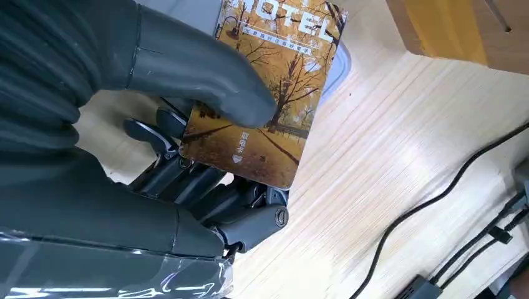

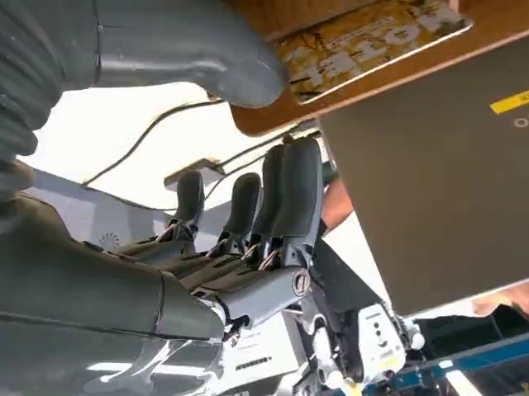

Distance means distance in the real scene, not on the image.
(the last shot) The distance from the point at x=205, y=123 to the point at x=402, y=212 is 0.266 m.
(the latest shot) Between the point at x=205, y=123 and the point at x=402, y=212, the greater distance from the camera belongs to the point at x=205, y=123.
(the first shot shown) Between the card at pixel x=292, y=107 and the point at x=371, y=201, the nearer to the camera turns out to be the card at pixel x=292, y=107.
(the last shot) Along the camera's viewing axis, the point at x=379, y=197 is 0.293 m out.
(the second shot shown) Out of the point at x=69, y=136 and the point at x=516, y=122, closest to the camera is the point at x=516, y=122.
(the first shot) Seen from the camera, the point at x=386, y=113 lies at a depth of 0.232 m.
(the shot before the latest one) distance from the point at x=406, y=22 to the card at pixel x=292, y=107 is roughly 0.129 m
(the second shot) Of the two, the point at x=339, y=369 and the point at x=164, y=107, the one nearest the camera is the point at x=164, y=107.
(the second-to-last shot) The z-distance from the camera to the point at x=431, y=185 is 0.294 m.
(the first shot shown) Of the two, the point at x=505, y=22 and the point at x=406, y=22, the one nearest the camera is the point at x=505, y=22.
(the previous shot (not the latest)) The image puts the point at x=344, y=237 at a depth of 0.286 m.
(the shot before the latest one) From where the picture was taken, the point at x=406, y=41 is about 0.205 m away.
